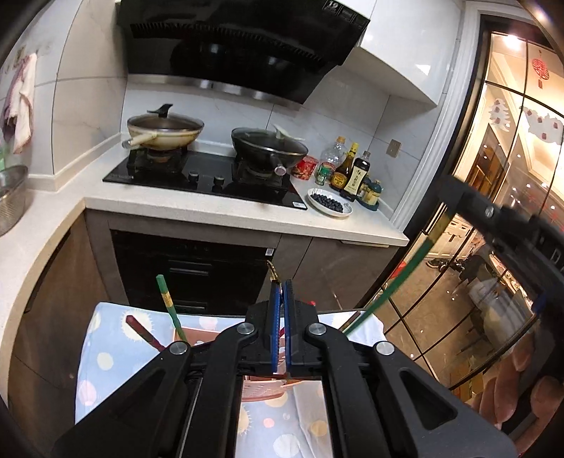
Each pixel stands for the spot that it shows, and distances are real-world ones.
The distance from the spot at [122, 119] to the spot at [389, 149] is 146.4 cm.
From the look of it, the spot at [251, 218] is 65.0 cm from the camera.
Comparing how far the spot at [262, 310] and the spot at [133, 287] are from the camera, the nearer is the spot at [262, 310].
